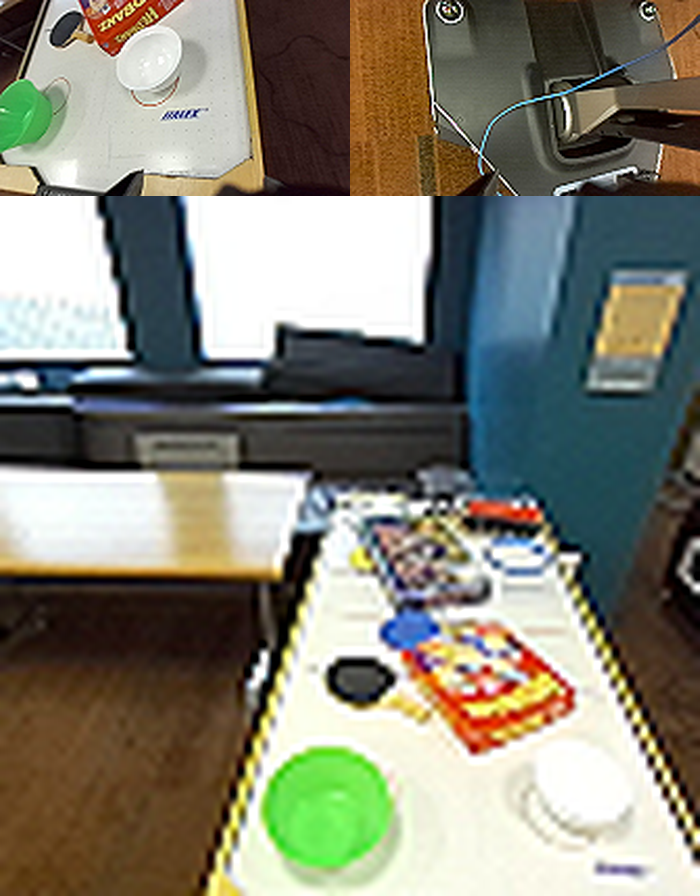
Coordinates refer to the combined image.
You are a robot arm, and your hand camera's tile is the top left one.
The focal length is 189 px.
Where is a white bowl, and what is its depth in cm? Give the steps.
Location: (149, 59)
Endpoints: (117, 58), (180, 58)
Span in pixels = 180 - 117 = 63 px
Real span ≈ 13.6 cm
Depth = focal length · real span / span in pixels = 189 · 13.6 / 63 = 40.8 cm
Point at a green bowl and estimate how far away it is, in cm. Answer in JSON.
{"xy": [21, 117], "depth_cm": 59.0}
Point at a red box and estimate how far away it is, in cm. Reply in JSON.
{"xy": [130, 17], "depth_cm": 46.5}
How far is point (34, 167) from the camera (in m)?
0.504
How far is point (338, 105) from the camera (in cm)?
88.3
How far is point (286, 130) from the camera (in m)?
0.954
